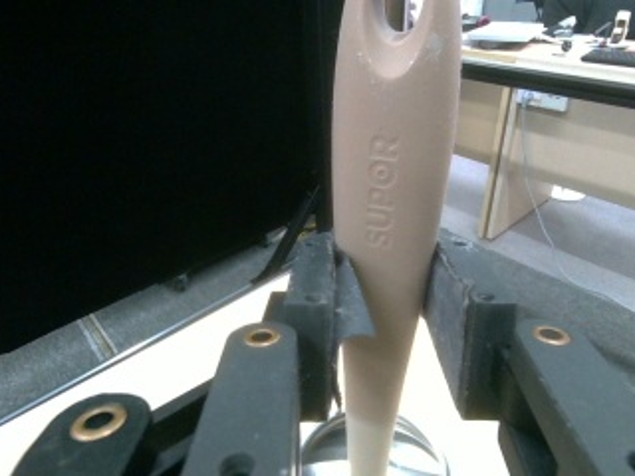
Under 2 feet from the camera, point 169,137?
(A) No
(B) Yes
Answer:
(A) No
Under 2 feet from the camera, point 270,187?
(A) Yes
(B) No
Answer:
(B) No
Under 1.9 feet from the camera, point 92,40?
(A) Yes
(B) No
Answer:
(B) No
